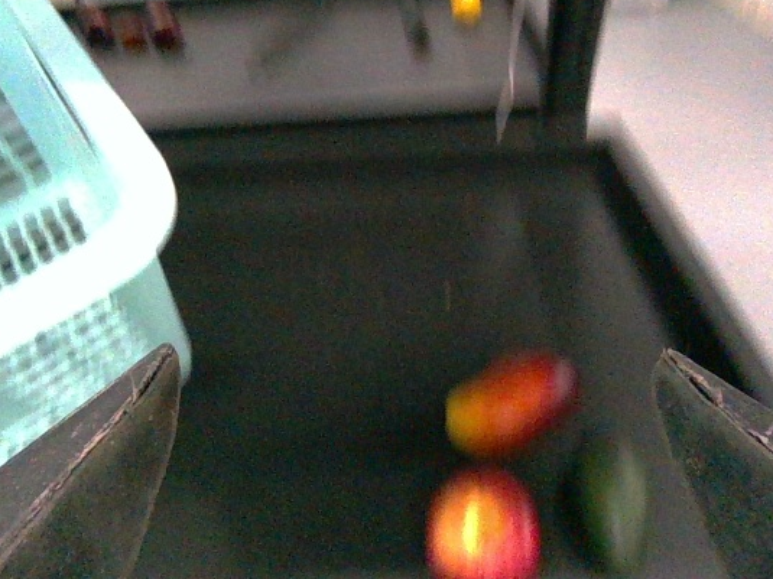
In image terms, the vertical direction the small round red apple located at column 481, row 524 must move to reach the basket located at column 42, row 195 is up.
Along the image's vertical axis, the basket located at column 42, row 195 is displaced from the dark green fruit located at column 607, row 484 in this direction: up.
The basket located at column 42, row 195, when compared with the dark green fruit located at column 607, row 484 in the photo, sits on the left.
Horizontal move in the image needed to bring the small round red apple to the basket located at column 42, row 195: left.
